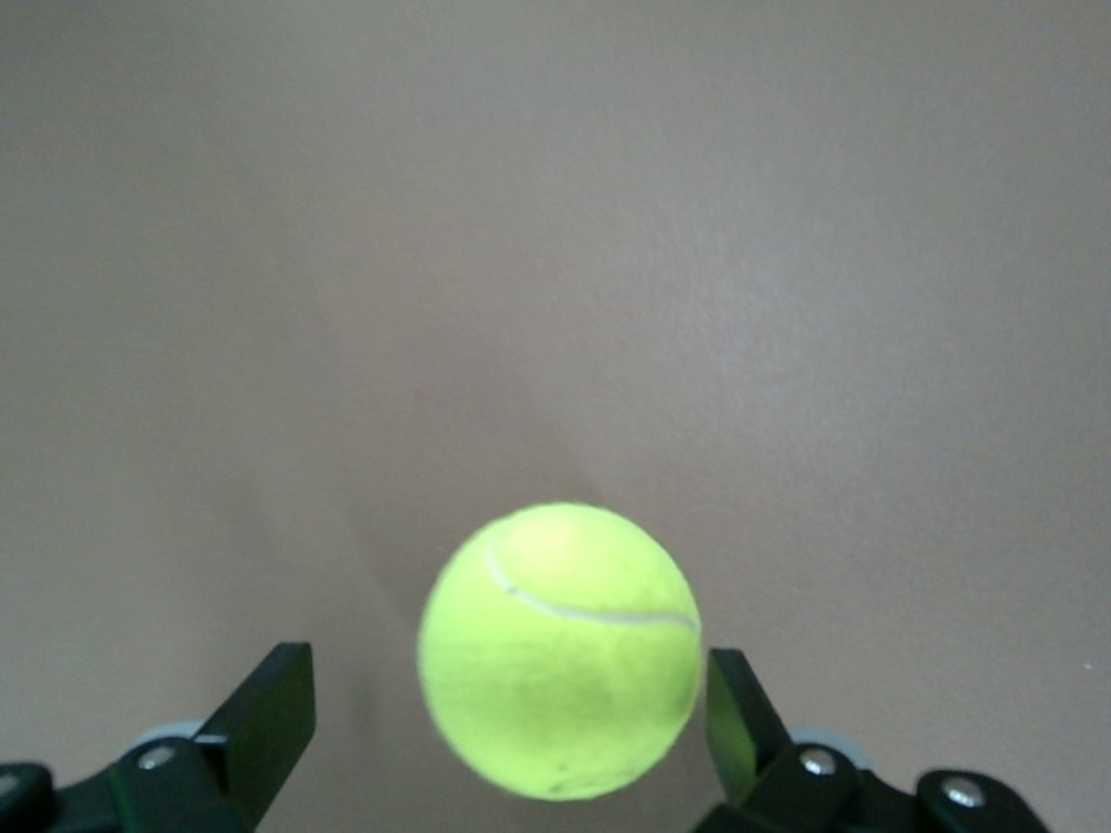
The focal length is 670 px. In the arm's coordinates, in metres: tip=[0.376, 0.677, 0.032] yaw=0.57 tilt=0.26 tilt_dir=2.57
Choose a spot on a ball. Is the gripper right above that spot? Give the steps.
Ball: pixel (561, 651)
Going straight down, the gripper lands at: (515, 663)
Error right in the image ≈ 0.013 m
Error up in the image ≈ 0.006 m
Image right, in the arm's axes = (cos(yaw), sin(yaw)) = (cos(0.57), sin(0.57)) = (0.842, 0.540)
Image up, in the arm's axes = (-sin(yaw), cos(yaw)) = (-0.540, 0.842)
Move = error right × image right + error up × image up = 0.013 × (0.842, 0.540) + 0.006 × (-0.540, 0.842) = (0.008, 0.012) m
New position = tip + move = (0.376, 0.677) + (0.008, 0.012) = (0.384, 0.689) m
Length of the move = √(0.008² + 0.012²) = 0.014 m
Lined up (within 0.02 m)? 0.014 < 0.02, so yes
